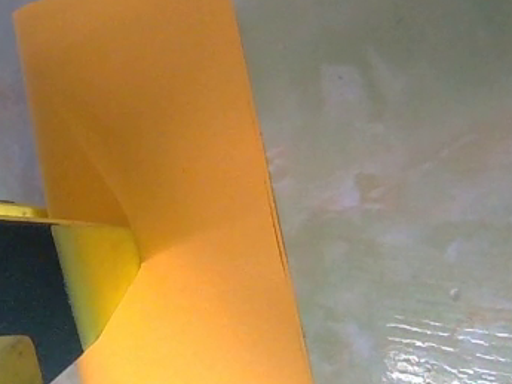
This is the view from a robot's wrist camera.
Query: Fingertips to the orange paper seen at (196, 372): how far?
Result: 11.9 cm
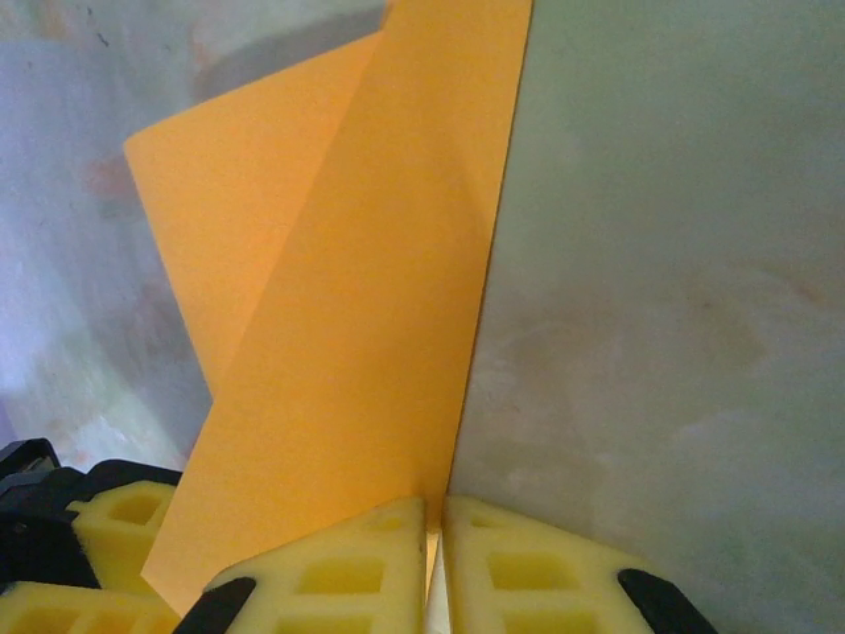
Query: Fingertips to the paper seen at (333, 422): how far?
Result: 2.6 cm
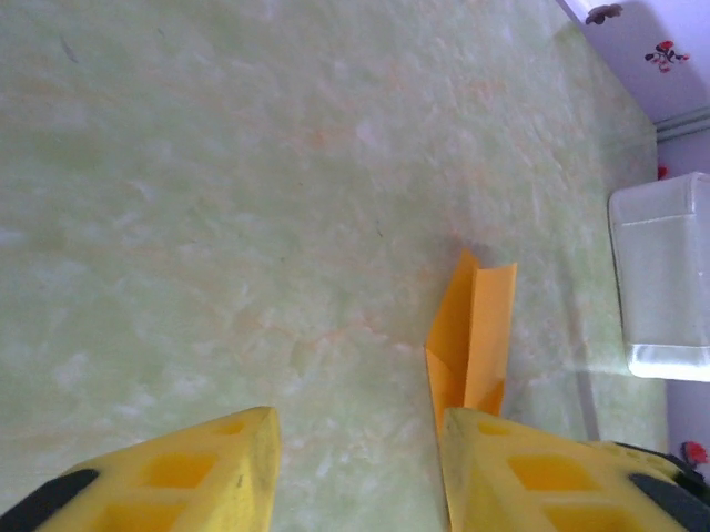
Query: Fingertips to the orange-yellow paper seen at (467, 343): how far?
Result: 26.5 cm
